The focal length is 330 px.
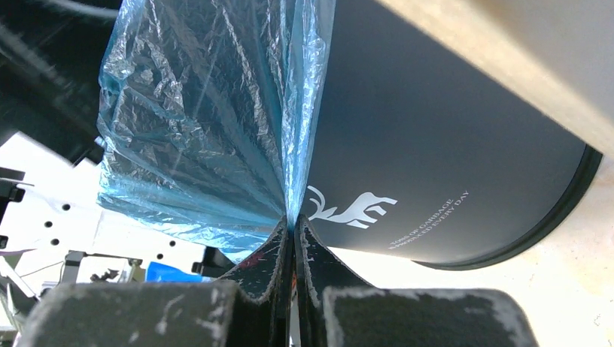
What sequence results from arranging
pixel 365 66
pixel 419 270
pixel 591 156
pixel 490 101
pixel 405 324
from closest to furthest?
pixel 405 324 < pixel 365 66 < pixel 490 101 < pixel 591 156 < pixel 419 270

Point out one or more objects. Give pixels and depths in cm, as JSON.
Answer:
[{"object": "trash bag", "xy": [202, 127], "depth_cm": 13.1}]

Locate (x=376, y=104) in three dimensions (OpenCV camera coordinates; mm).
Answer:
(28, -28, 131)

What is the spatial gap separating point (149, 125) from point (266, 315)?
10.9 centimetres

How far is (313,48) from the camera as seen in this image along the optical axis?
4.45 inches

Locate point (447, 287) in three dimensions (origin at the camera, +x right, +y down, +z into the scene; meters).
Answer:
(0.120, 0.097, 0.277)

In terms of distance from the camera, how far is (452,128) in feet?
0.48

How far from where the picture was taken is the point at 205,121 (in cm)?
13.0

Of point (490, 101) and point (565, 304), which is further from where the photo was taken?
point (565, 304)

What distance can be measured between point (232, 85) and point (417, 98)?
75 mm

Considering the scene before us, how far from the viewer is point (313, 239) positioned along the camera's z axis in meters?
0.11

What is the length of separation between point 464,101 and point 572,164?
111mm

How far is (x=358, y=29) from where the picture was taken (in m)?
0.11

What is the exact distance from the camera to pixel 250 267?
8.6 cm

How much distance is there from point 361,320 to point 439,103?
126mm

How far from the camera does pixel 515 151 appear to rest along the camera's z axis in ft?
0.56

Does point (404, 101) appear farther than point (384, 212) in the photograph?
No

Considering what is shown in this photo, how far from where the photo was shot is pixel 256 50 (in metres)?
0.12
